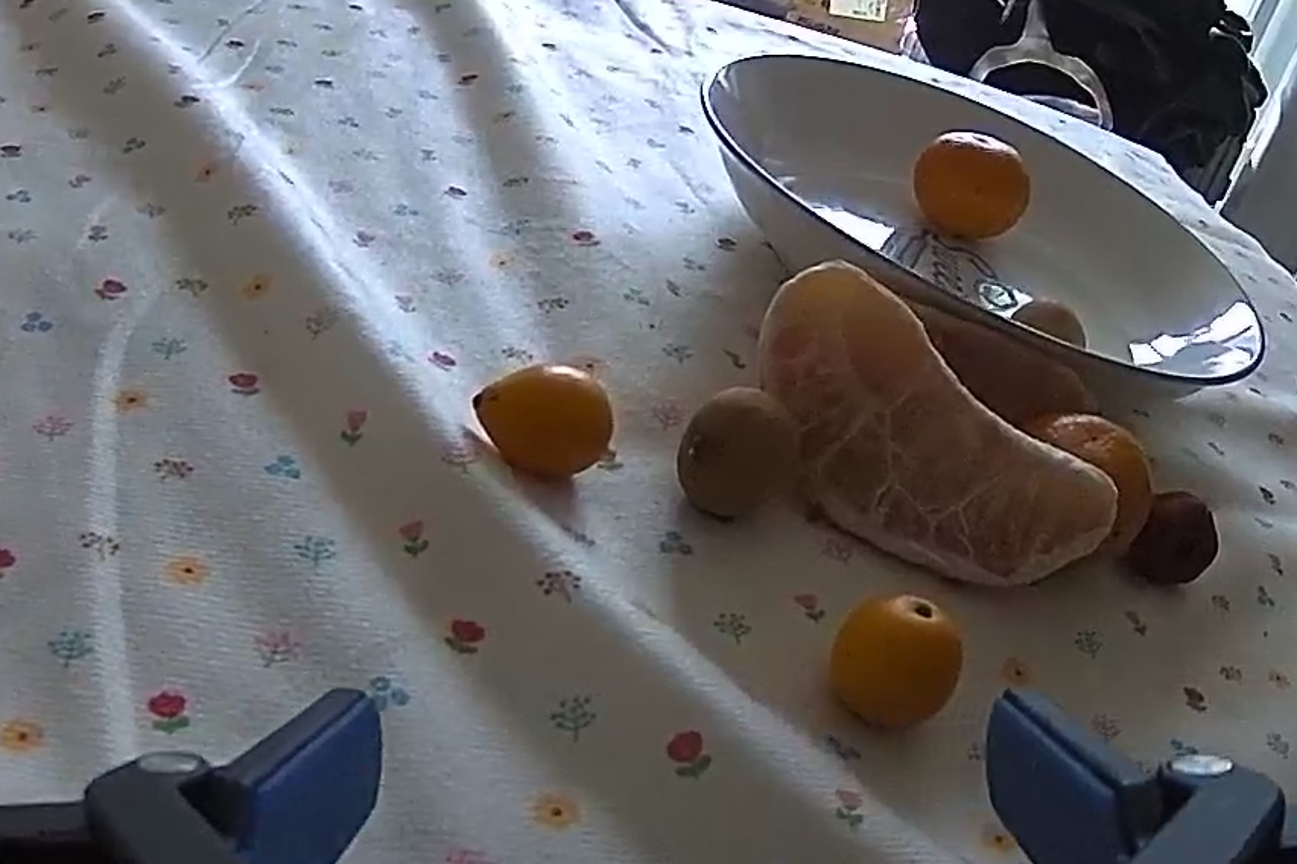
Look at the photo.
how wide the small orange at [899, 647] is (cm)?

3 centimetres

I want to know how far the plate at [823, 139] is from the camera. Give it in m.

0.41 metres

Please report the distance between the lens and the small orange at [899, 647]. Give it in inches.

8 inches

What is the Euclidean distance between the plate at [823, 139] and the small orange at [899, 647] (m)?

0.25 metres

